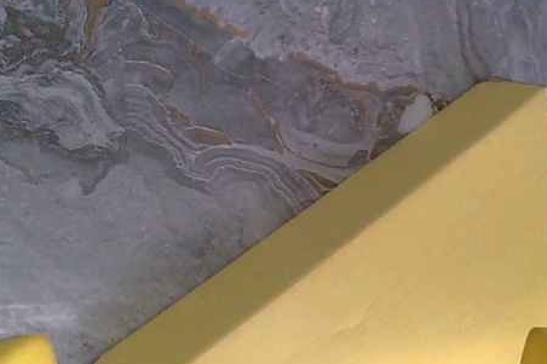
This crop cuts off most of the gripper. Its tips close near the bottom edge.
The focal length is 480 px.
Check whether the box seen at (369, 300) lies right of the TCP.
Yes
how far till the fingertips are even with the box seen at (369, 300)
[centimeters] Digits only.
6.8
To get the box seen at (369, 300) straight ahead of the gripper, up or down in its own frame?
down
